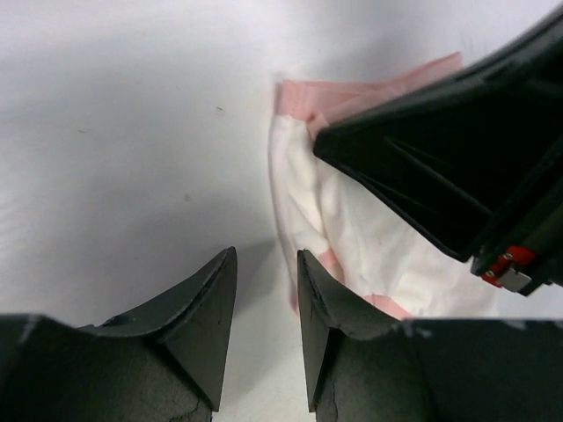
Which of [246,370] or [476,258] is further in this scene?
[246,370]

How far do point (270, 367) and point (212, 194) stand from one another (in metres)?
0.092

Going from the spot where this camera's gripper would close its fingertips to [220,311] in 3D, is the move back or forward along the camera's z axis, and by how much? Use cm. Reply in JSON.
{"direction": "back", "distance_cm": 4.4}

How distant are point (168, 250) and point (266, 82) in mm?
87

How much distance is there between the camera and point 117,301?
13.0 centimetres

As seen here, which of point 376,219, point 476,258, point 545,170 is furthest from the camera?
point 376,219

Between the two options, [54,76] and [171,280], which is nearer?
[54,76]

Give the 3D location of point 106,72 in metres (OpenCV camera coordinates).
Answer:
(-0.062, -0.051, 0.121)

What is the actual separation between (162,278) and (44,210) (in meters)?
0.048

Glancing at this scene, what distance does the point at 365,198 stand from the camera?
7.60 inches

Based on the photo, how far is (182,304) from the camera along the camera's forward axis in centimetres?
8.5

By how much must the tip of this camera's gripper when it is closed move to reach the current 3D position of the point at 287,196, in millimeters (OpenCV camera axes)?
(9, -26, 20)

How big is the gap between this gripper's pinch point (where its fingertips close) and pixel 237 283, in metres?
0.022

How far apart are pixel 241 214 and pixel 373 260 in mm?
89

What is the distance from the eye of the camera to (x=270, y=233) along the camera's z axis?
0.166 metres

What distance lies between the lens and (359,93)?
0.621 ft

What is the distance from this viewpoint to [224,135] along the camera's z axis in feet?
0.489

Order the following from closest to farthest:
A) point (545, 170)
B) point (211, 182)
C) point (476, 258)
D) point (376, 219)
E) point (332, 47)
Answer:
1. point (545, 170)
2. point (476, 258)
3. point (211, 182)
4. point (332, 47)
5. point (376, 219)

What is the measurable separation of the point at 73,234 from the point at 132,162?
0.033 m

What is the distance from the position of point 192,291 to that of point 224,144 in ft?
0.247

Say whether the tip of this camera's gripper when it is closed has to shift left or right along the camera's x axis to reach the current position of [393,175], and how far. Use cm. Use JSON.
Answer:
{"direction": "right", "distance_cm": 5.2}

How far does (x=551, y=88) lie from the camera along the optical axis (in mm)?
91

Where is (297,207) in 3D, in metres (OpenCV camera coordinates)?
(0.009, -0.004, 0.174)

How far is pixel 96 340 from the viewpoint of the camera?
0.042 meters

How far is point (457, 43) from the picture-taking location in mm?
243

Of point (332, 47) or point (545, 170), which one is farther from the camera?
point (332, 47)

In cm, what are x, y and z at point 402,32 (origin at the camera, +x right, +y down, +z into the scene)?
(7.5, -11.2, 20.9)
